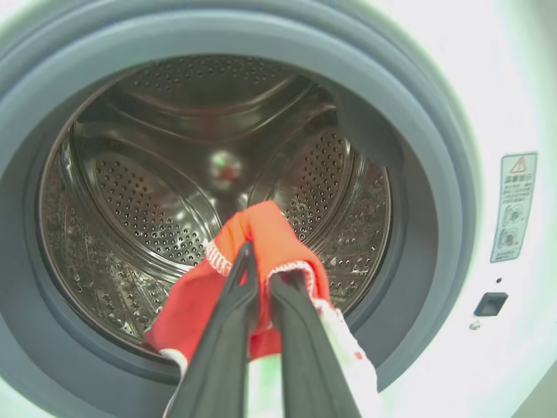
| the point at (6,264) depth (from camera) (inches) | 6.5 |
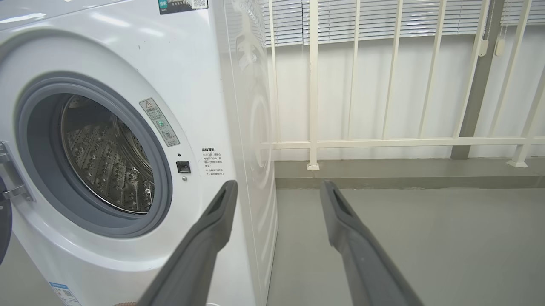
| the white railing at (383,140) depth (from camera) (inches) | 43.5 |
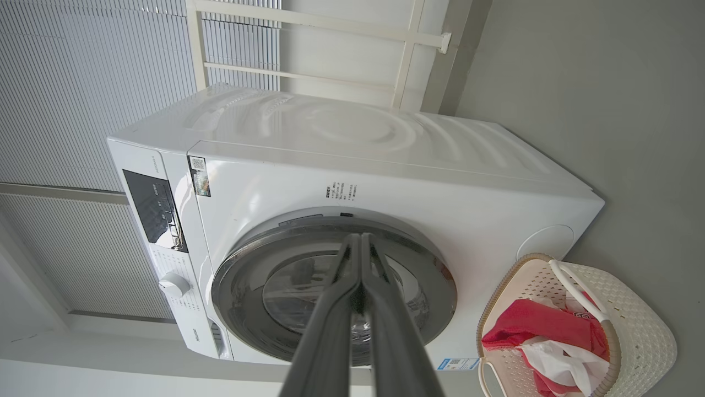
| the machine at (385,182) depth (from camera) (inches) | 16.0 |
